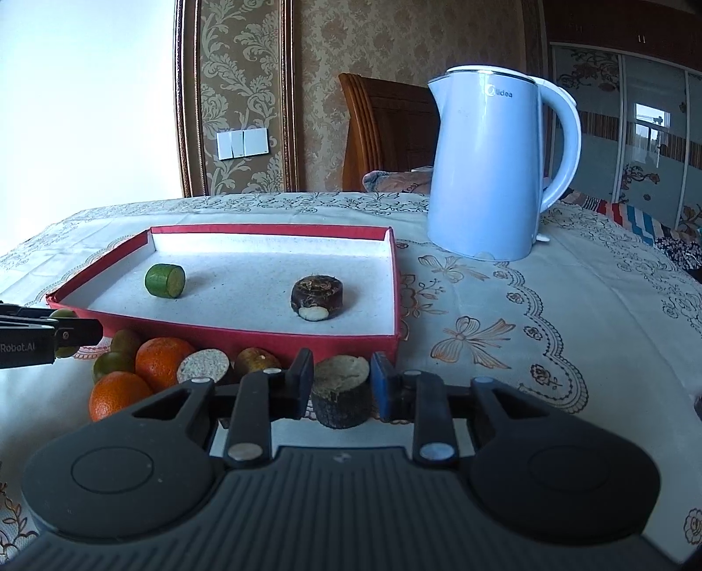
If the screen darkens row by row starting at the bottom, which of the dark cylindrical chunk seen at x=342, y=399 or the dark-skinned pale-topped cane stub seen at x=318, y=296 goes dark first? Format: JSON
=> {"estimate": "the dark cylindrical chunk"}
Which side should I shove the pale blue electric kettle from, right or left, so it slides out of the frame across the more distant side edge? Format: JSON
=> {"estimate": "right"}
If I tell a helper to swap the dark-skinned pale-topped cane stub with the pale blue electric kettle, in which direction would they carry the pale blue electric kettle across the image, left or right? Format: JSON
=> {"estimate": "left"}
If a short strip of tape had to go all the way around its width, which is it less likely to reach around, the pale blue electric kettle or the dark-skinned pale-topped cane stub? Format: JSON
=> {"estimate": "the pale blue electric kettle"}
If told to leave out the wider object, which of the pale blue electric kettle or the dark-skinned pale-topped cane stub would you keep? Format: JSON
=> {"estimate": "the dark-skinned pale-topped cane stub"}
